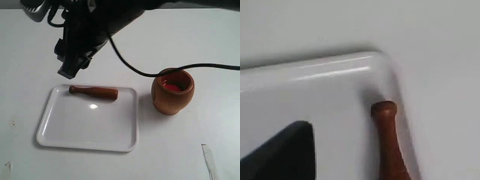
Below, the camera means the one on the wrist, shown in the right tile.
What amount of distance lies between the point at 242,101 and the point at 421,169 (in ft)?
0.57

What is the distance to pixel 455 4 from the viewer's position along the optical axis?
0.41 metres

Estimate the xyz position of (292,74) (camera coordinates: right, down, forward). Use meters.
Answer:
(-0.062, -0.015, 0.369)

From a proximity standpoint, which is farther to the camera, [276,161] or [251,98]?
[251,98]

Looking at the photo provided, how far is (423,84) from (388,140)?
0.250ft

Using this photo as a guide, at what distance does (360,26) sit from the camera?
39.2 centimetres

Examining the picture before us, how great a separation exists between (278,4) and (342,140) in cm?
14.6

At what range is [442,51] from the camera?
1.311ft

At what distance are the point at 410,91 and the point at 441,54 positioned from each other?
0.180ft

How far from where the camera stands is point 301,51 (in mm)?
377

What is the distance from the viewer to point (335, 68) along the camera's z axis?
37.6 centimetres

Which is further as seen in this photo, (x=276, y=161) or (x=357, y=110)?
(x=357, y=110)

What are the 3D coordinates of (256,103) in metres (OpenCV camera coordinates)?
(-0.092, 0.012, 0.360)

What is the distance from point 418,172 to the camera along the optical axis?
366 millimetres

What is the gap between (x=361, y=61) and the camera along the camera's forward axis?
38.1 cm

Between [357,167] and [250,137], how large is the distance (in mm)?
97

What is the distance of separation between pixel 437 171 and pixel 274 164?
29.9cm

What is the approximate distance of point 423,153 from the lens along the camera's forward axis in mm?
372

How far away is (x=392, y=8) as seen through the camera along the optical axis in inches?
15.82

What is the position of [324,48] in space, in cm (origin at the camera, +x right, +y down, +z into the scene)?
(-3.4, -4.0, 38.1)
